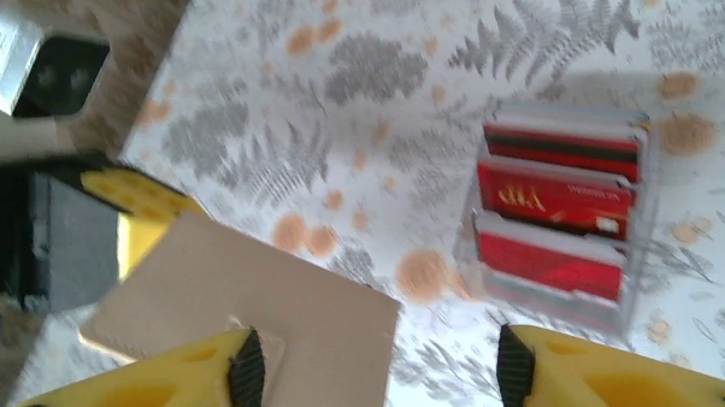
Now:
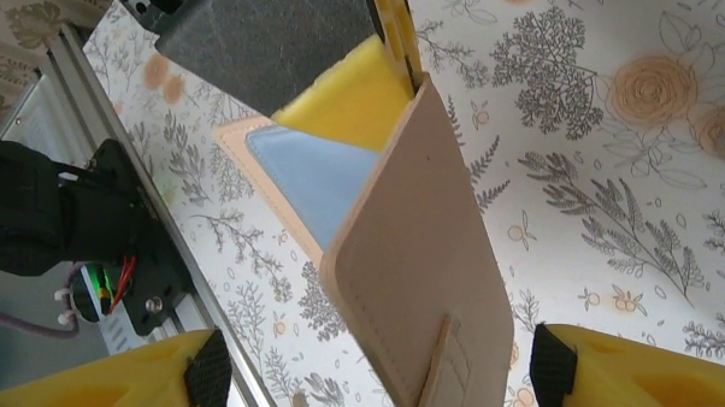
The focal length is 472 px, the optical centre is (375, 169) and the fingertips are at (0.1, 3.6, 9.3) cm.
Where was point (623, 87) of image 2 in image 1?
[405, 280]
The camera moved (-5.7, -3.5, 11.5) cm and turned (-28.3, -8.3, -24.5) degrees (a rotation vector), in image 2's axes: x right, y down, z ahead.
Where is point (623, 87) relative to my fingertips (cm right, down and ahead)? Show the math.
In image 1: (405, 280)
Lens distortion: small
Corrected for the turn = (405, 280) rotated by (28.3, 8.3, 24.5) degrees = (475, 67)
Disparity in x = 475 - 623 = -148 px
Pixels from centre = 475 - 375 = 100 px
Depth = (focal length * move right - pixels from centre * move ahead) / disparity = (472 * (-5.7) - 100 * 11.5) / (-148) = (-2690.4 - 1150) / (-148) = -3840.4 / (-148) = 25.9 cm
Right of the camera = (x - centre x) * depth / focal length = (623 - 375) * 25.9 / 472 = 13.6 cm
Down from the camera = (y - centre y) * depth / focal length = (87 - 169) * 25.9 / 472 = -4.5 cm
From the fingertips = (right, down, depth) - fingertips = (13.6, -4.5, 25.9) - (0.1, 3.6, 9.3) = (13.5, -8.1, 16.6) cm
If I closed now, would that point be between the fingertips? no
